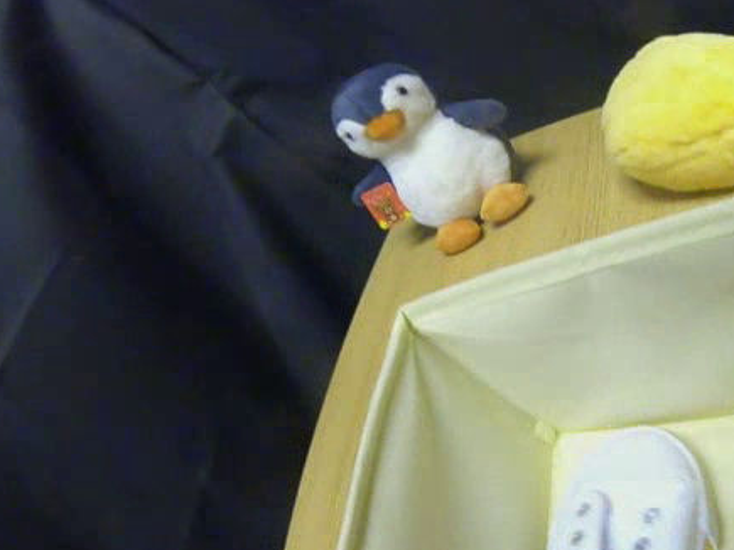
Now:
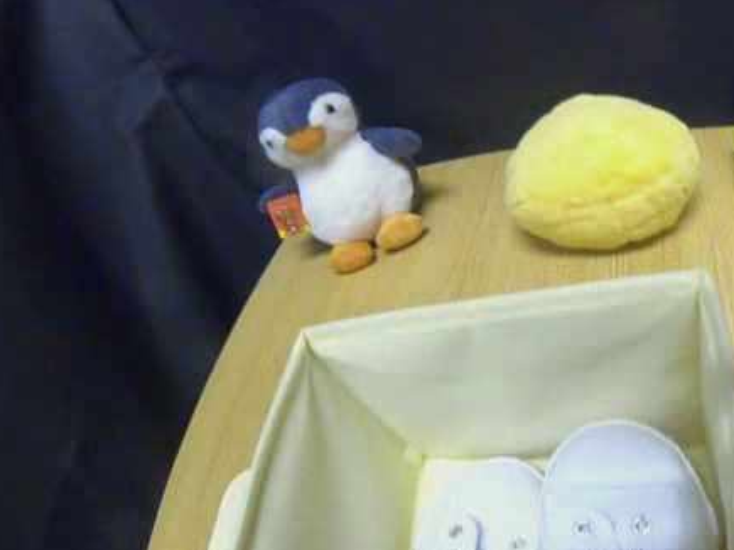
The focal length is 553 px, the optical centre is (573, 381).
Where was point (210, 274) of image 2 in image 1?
[323, 281]
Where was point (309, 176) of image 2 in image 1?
[398, 161]
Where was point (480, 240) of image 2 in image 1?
[589, 198]
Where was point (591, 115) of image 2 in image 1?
[676, 52]
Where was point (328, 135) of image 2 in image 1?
[407, 117]
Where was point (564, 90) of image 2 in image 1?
[638, 40]
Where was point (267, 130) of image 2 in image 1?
[343, 123]
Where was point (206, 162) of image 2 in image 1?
[295, 172]
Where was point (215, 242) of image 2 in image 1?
[323, 250]
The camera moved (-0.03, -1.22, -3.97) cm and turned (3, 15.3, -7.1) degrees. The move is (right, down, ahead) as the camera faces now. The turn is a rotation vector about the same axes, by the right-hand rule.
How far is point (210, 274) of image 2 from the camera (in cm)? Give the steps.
In image 1: (323, 281)
Lens distortion: too large to triangulate
Depth by eye ≈ 82.1 cm
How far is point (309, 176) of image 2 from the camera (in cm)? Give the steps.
In image 1: (398, 161)
Lens distortion: too large to triangulate
Depth by eye ≈ 46.9 cm
